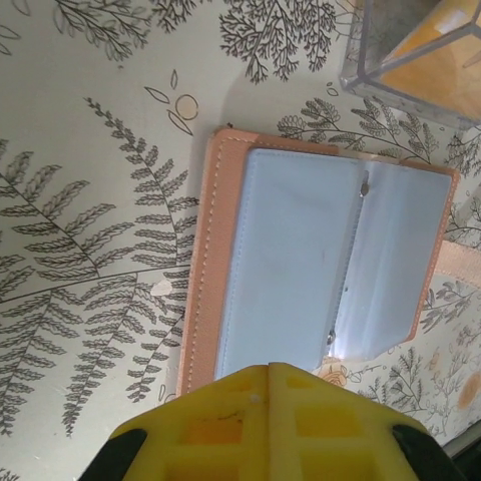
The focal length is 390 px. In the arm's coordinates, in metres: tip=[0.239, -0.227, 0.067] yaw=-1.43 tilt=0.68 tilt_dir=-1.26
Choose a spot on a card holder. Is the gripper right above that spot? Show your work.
Card holder: at (317, 246)
Where the gripper would land: (169, 302)
Gap right in the picture ≈ 0.057 m
Gap up in the picture ≈ 0.010 m
Picture right, in the arm's axes = (cos(yaw), sin(yaw)) = (cos(-1.43), sin(-1.43)) = (0.140, -0.990)
Picture up, in the arm's axes = (-sin(yaw), cos(yaw)) = (0.990, 0.140)
Move = gap right × picture right + gap up × picture up = 0.057 × (0.140, -0.990) + 0.010 × (0.990, 0.140) = (0.018, -0.055) m
Target = tip + move = (0.239, -0.227) + (0.018, -0.055) = (0.257, -0.282) m
Distance to move = √(0.018² + (-0.055)²) = 0.058 m
Lined up (within 0.02 m)? 0.058 ≥ 0.02, so no
